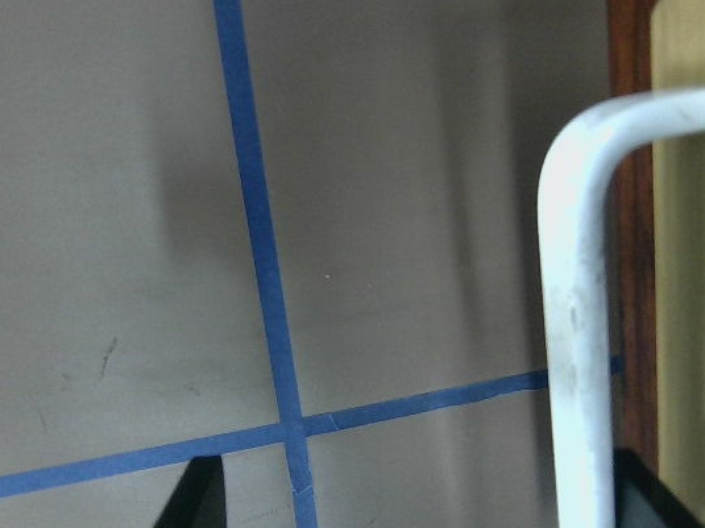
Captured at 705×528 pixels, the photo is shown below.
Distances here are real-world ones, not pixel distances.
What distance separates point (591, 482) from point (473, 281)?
0.469ft

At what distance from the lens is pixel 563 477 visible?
147mm

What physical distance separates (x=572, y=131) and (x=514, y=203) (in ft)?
0.444

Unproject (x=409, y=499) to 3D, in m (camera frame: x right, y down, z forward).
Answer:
(0.028, 0.116, 0.303)

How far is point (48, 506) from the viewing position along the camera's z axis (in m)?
0.266

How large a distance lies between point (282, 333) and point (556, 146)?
0.158 metres

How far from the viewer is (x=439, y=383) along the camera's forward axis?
0.949 ft

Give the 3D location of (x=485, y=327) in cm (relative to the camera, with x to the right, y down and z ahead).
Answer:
(6.2, 3.0, 28.6)

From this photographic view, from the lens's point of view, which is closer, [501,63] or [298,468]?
[501,63]

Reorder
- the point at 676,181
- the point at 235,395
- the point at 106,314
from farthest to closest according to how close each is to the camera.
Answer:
the point at 235,395 → the point at 106,314 → the point at 676,181

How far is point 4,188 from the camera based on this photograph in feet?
0.755

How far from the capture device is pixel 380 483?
0.975 ft

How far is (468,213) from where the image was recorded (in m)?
0.270

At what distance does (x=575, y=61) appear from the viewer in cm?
26.2

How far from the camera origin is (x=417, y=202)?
264 mm

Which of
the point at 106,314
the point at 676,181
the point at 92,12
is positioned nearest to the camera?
the point at 676,181

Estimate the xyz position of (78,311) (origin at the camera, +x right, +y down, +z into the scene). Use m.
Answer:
(-0.110, 0.019, 0.247)

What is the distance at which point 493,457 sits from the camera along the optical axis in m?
0.307

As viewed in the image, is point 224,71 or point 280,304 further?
point 280,304

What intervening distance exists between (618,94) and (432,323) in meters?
0.130

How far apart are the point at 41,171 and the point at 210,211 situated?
0.064 m

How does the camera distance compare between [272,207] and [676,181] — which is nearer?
[676,181]

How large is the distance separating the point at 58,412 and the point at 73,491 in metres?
0.038
